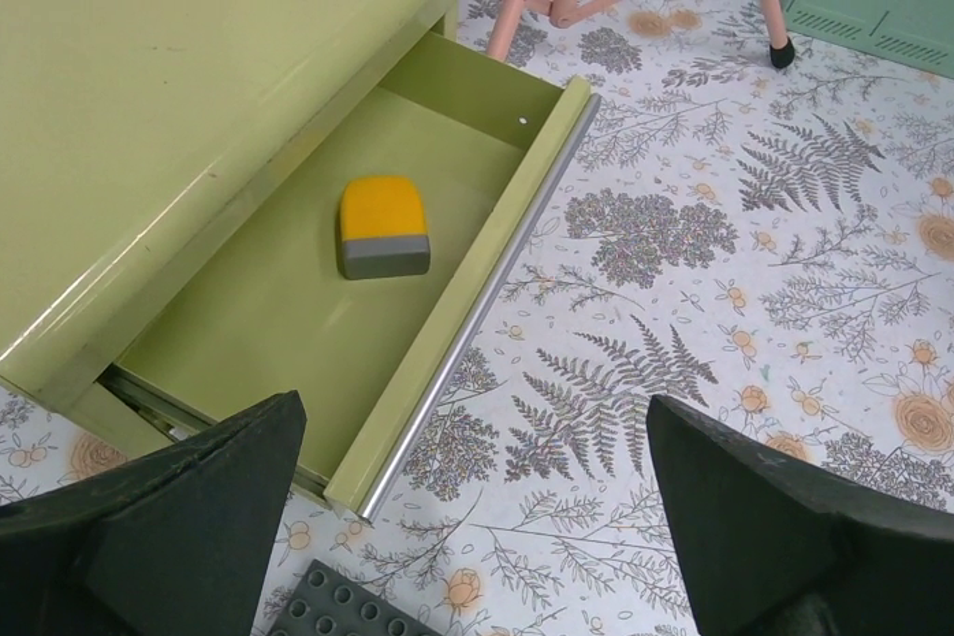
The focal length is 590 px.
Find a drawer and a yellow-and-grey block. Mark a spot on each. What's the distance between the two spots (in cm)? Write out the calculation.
Drawer: pixel (271, 327), depth ≈ 28.3 cm
Yellow-and-grey block: pixel (383, 218), depth ≈ 29.8 cm
Difference in the image plane ≈ 7.6 cm
Depth difference = 29.8 − 28.3 = 1.5 cm
Total distance = √(difference in the image plane² + depth difference²) = √(7.6² + 1.5²) = 7.7 cm
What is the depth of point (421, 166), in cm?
34.1
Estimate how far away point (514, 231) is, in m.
0.263
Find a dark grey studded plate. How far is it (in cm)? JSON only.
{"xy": [335, 621], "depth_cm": 29.5}
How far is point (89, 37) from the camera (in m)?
0.215
